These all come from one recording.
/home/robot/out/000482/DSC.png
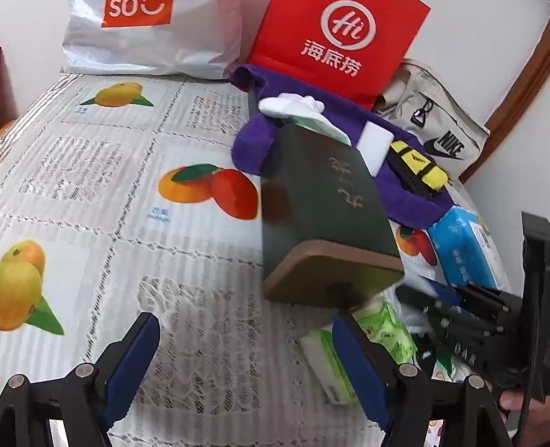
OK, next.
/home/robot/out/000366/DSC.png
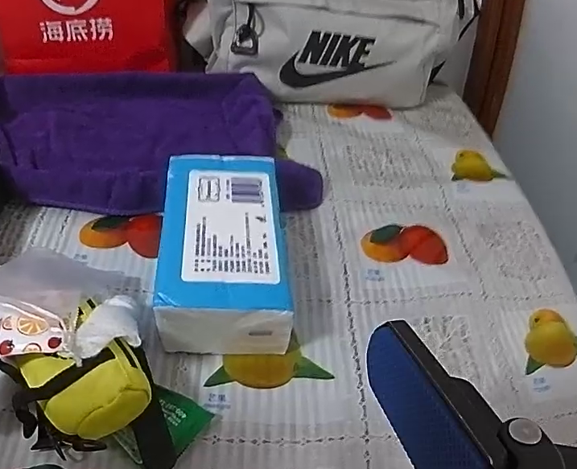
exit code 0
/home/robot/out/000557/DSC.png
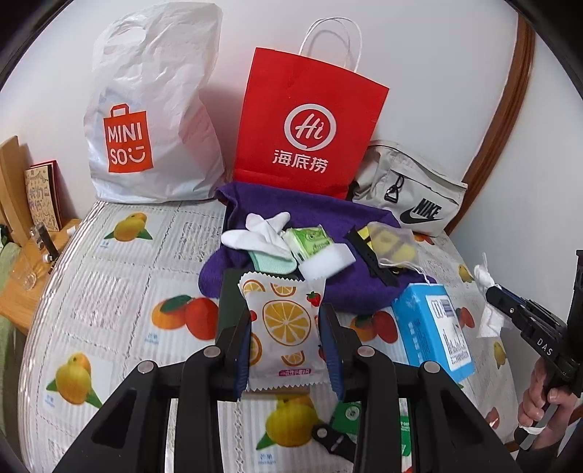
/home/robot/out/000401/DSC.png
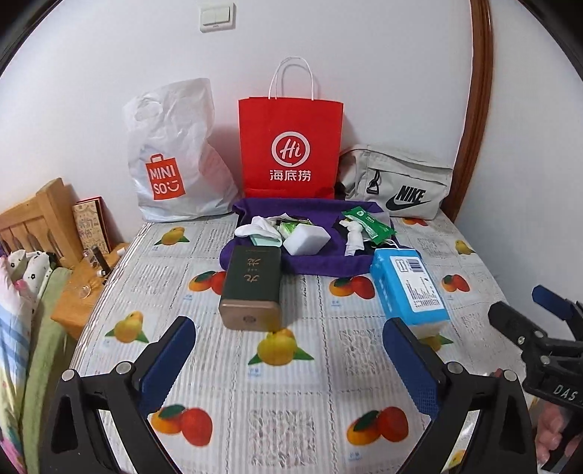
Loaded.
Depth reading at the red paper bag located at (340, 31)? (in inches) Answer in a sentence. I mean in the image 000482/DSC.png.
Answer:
From where the picture was taken, the red paper bag located at (340, 31) is about 12.0 inches away.
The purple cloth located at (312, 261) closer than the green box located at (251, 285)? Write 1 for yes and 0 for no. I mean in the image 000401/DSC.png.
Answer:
0
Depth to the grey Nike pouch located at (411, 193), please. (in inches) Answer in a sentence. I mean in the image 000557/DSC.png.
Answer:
Along the camera's viewing axis, the grey Nike pouch located at (411, 193) is 16.4 inches out.
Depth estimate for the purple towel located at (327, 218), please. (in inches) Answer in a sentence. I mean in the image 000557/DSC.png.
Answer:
The camera's distance to the purple towel located at (327, 218) comes out to 16.4 inches.
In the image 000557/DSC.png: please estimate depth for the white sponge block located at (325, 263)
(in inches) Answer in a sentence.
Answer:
The range from the camera to the white sponge block located at (325, 263) is 9.5 inches.
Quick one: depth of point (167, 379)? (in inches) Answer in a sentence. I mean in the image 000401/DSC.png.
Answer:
Looking through the camera, point (167, 379) is about 2.8 inches away.
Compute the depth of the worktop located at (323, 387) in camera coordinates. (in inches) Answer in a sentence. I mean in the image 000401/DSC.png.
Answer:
From where the picture was taken, the worktop located at (323, 387) is about 9.6 inches away.
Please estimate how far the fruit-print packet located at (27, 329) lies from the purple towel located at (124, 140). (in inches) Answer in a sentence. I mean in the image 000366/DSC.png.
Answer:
The direct distance between the fruit-print packet located at (27, 329) and the purple towel located at (124, 140) works out to 11.2 inches.
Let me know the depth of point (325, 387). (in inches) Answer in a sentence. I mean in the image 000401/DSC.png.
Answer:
Point (325, 387) sits 9.6 inches from the camera.
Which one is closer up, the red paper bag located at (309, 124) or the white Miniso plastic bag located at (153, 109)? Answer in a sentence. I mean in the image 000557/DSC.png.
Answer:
From the camera's viewpoint, the closer of the red paper bag located at (309, 124) and the white Miniso plastic bag located at (153, 109) is the white Miniso plastic bag.
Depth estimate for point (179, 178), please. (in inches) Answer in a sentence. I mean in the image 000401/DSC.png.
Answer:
Point (179, 178) sits 16.6 inches from the camera.
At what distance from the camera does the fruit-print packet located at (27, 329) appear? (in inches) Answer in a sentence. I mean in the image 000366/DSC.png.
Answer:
The camera is separated from the fruit-print packet located at (27, 329) by 10.8 inches.
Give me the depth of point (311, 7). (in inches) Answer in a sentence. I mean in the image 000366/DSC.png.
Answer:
Point (311, 7) lies at roughly 21.1 inches from the camera.
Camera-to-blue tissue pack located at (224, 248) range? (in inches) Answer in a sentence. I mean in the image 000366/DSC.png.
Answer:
Relative to the camera, the blue tissue pack located at (224, 248) sits at a depth of 13.1 inches.
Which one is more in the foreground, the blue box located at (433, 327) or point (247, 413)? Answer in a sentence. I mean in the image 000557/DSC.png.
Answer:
Comparing the blue box located at (433, 327) and point (247, 413), the smaller distance from the camera belongs to point (247, 413).
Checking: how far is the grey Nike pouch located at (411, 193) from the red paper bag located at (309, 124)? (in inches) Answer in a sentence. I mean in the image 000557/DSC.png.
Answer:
The segment joining the grey Nike pouch located at (411, 193) and the red paper bag located at (309, 124) has a length of 10.4 inches.
